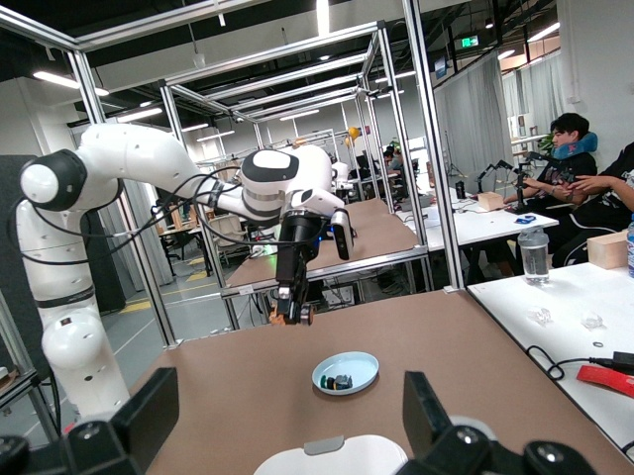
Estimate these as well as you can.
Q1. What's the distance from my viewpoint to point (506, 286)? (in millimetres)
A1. Maybe 1368 mm.

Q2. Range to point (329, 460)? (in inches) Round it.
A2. Estimated at 23 in.

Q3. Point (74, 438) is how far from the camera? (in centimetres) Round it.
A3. About 10 cm.

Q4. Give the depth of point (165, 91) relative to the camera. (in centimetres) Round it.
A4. Approximately 204 cm.

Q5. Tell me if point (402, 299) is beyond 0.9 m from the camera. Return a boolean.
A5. true

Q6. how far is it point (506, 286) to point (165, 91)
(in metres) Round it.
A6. The distance is about 1.90 m.

